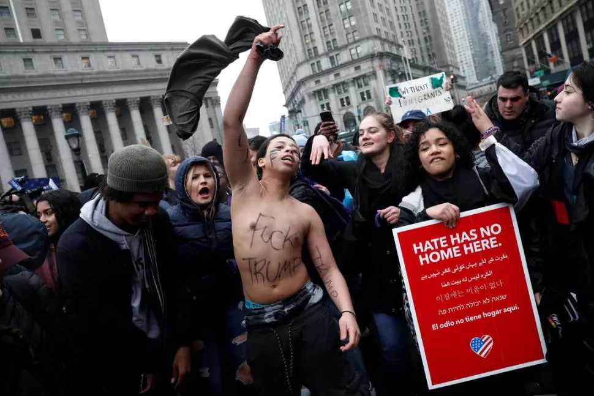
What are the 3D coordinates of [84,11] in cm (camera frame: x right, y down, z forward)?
(-3295, -2882, 6288)

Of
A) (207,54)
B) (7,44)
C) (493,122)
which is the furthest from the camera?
(7,44)

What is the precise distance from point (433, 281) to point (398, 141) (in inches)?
54.9

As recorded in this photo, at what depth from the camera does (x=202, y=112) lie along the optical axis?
62.6 meters

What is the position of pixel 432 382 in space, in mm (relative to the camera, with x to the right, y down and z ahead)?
(992, 1354, 2982)

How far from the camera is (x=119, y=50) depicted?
57.2 metres

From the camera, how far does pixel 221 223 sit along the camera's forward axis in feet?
11.3

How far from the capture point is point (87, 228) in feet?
8.93

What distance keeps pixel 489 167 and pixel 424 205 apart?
62 centimetres

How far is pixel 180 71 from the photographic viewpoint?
2.55m

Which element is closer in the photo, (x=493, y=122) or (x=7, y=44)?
(x=493, y=122)

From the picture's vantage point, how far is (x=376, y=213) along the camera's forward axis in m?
3.42

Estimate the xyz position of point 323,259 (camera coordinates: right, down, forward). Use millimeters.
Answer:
(192, 446, 2932)

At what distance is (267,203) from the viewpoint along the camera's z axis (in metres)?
2.81

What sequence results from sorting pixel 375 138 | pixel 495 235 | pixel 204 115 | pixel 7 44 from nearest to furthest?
pixel 495 235 < pixel 375 138 < pixel 7 44 < pixel 204 115

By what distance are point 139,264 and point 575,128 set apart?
3.32 m

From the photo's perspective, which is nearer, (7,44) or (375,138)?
(375,138)

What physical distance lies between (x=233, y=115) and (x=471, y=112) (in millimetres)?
1937

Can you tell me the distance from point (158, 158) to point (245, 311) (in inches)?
63.1

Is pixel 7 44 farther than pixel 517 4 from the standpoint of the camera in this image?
No

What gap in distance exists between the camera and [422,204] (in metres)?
3.14

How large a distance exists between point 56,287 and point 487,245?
357cm

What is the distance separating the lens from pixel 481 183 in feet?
10.1
